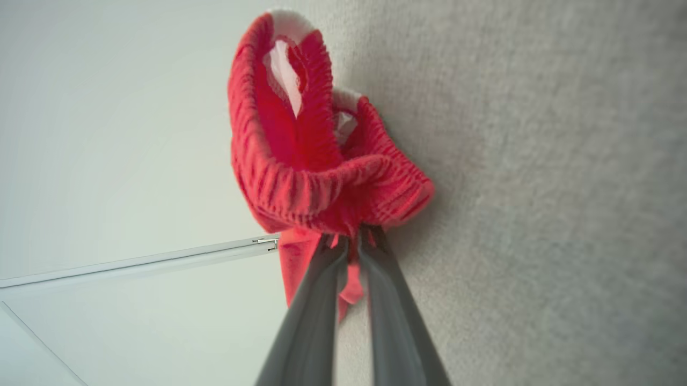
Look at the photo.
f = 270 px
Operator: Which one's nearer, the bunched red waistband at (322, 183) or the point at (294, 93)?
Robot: The bunched red waistband at (322, 183), I think.
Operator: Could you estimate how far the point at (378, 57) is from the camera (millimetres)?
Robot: Around 114 mm.
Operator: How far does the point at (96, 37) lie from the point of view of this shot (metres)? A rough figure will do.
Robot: 0.47 m or so.
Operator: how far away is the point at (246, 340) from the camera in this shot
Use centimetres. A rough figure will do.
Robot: I'd say 102 cm.
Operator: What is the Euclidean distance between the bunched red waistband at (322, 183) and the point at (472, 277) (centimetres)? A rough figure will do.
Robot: 6 cm
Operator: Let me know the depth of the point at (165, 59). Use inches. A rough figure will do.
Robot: Around 20 in.
